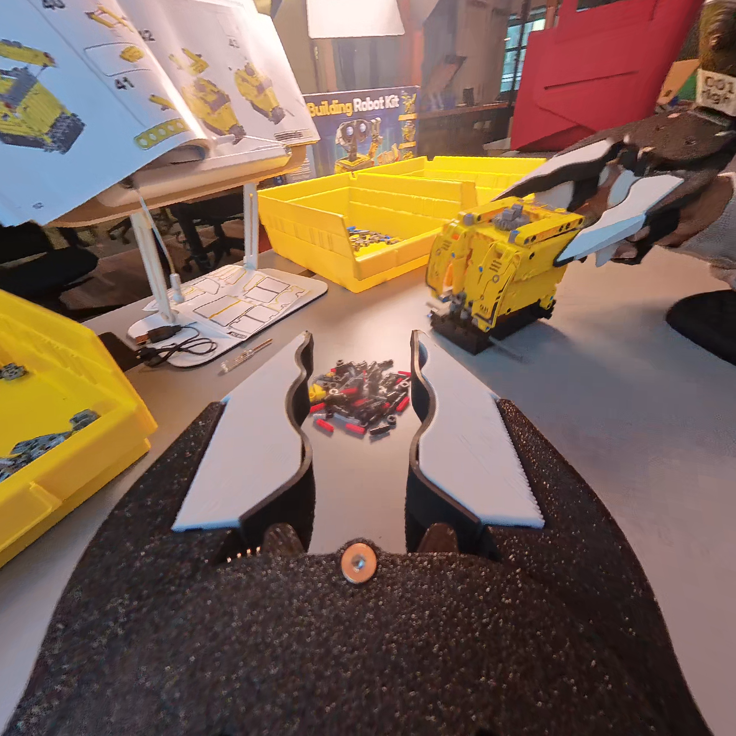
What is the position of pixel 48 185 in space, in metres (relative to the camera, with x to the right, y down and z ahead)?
(-0.209, -0.119, 0.201)

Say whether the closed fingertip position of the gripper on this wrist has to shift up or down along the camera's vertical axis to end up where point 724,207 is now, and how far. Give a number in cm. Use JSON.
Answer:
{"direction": "up", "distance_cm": 12.2}

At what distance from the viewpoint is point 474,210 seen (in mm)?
278

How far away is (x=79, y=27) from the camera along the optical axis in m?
0.211

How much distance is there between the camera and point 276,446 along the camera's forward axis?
0.258ft

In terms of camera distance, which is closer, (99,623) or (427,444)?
(99,623)

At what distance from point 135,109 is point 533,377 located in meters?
0.373

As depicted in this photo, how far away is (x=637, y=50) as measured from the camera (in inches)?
26.89

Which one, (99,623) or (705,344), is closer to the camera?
(99,623)

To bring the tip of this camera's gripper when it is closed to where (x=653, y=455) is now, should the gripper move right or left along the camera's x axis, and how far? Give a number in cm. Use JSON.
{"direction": "right", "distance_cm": 18.8}

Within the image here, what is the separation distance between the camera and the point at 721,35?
20.2 cm

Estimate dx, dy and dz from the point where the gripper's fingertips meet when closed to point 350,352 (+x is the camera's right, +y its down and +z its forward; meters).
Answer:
(-0.018, -0.002, 0.170)

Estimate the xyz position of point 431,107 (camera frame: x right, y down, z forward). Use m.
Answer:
(0.176, -0.727, 0.862)

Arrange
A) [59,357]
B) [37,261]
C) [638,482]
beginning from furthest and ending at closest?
1. [37,261]
2. [59,357]
3. [638,482]

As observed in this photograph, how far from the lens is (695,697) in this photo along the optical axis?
4.81 inches

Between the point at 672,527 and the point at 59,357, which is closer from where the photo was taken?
the point at 672,527

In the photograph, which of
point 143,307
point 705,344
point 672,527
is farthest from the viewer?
point 143,307

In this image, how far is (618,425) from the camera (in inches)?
8.84

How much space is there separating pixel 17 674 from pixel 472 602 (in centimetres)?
23.1

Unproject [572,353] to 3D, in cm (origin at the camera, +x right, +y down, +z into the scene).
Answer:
(19.2, -1.3, 29.0)

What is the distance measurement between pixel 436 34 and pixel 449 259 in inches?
98.09

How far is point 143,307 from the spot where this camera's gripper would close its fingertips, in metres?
0.445

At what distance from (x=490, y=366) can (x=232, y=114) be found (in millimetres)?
364

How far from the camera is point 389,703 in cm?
3.8

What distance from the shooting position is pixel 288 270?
51.5cm

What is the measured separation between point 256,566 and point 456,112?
4.918 feet

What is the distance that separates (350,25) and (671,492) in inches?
31.77
